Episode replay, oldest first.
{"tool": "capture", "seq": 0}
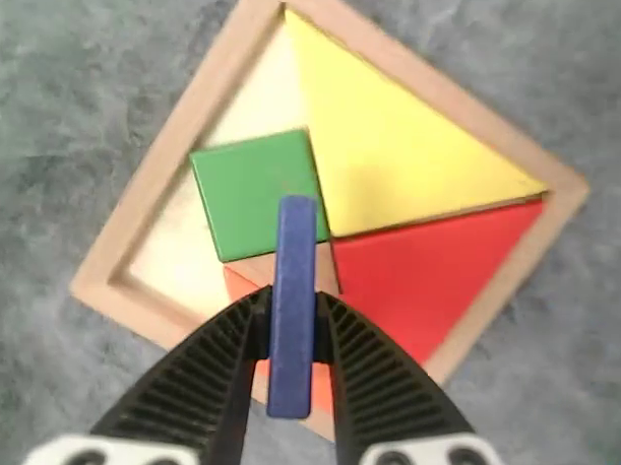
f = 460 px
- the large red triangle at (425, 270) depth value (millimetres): 152
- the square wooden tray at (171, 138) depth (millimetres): 145
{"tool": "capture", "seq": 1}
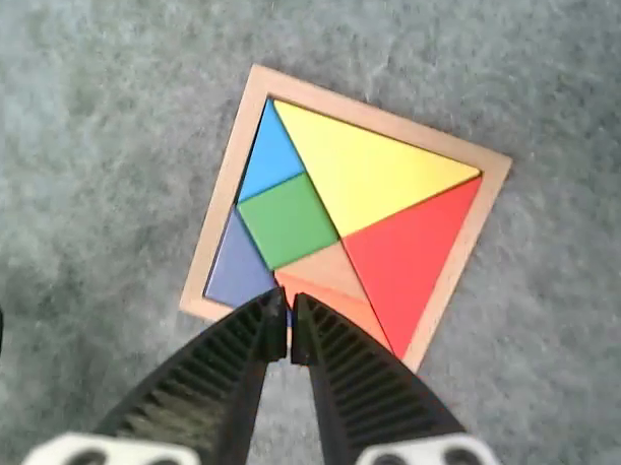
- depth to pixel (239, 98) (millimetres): 216
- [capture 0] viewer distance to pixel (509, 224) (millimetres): 150
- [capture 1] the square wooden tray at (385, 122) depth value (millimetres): 207
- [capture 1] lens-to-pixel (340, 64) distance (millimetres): 211
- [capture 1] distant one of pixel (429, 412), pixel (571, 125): pixel (571, 125)
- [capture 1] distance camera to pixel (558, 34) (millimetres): 202
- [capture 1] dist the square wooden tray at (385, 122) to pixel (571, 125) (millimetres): 84
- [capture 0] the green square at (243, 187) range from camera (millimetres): 149
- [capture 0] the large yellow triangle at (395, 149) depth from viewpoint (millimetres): 145
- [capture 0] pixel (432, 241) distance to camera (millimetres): 150
